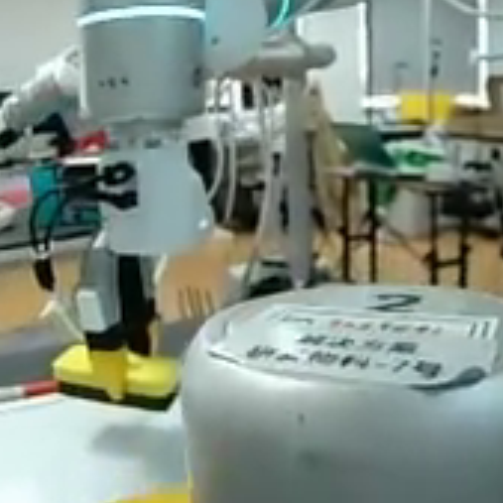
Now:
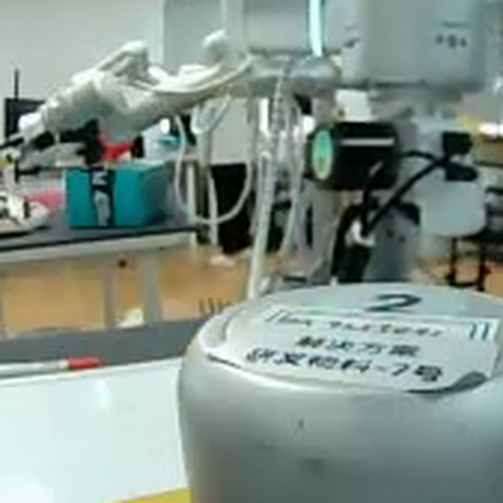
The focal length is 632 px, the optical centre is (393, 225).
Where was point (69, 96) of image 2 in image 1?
[30, 91]
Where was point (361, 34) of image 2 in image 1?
moved
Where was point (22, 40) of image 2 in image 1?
out of view
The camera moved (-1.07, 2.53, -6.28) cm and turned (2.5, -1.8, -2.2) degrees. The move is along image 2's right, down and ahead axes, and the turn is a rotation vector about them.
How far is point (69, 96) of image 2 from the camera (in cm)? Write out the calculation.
Match in image 1: (30, 91)
Lens distortion: too large to triangulate
Depth ≈ 152.3 cm
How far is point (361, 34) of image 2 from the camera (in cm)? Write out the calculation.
Match in image 1: it moved, so can't triangulate
Depth ≈ 38.6 cm
